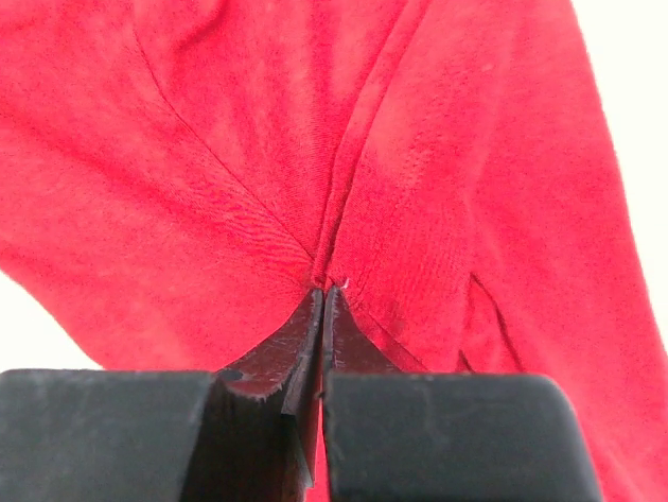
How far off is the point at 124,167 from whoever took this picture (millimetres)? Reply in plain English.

158mm.

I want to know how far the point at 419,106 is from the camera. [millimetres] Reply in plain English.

Depth: 158mm.

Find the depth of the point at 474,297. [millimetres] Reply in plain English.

The depth is 194mm.

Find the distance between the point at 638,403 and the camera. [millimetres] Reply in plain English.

The depth is 219mm.

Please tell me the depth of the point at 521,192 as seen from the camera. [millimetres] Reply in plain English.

Estimated at 180mm.

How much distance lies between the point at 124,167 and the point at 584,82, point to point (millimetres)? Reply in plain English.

Around 187mm.

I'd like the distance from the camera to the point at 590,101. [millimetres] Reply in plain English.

The depth is 170mm.

